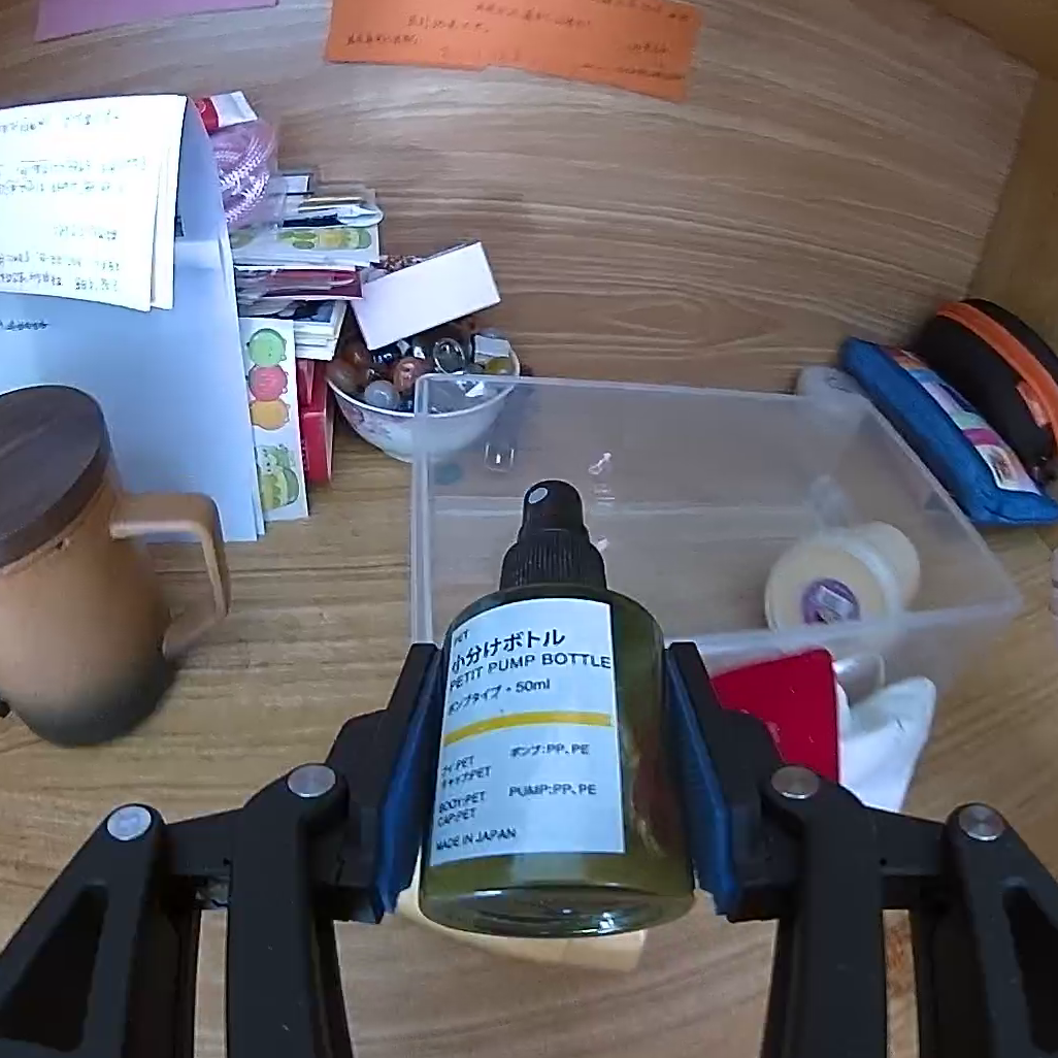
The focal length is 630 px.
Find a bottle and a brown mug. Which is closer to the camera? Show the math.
Bottle: pixel (554, 815), depth ~ 7.4 cm
Brown mug: pixel (15, 526), depth ~ 12.8 cm
Depths: 7.4 < 12.8
Closer: bottle
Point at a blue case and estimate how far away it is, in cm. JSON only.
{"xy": [897, 382], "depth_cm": 42.5}
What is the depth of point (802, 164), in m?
0.37
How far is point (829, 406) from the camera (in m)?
0.34
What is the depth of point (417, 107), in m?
0.30
